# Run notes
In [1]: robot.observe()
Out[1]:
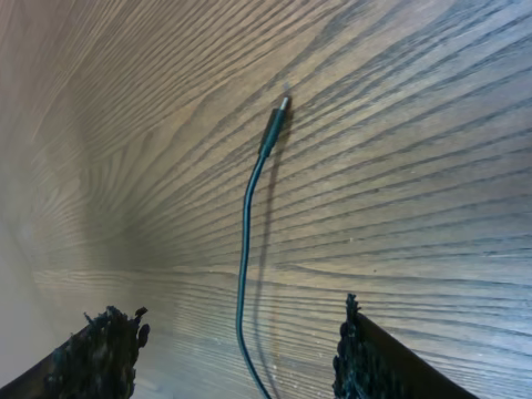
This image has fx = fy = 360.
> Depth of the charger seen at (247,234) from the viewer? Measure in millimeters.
237
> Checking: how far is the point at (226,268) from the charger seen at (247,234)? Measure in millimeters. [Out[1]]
53
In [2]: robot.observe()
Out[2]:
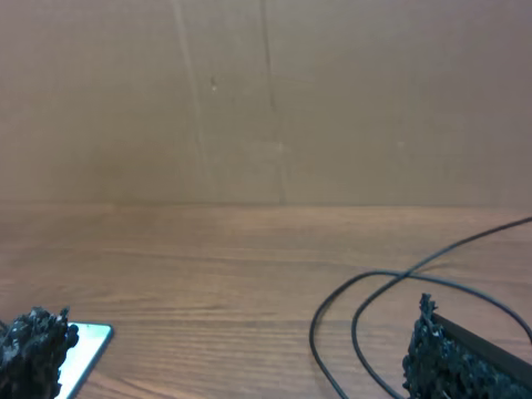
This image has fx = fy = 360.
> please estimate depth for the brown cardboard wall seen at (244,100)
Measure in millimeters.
596
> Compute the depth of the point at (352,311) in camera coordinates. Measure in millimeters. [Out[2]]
435
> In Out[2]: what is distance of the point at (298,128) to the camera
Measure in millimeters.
597
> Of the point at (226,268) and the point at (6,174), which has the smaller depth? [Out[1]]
point at (226,268)
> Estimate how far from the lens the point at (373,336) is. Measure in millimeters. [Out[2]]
401
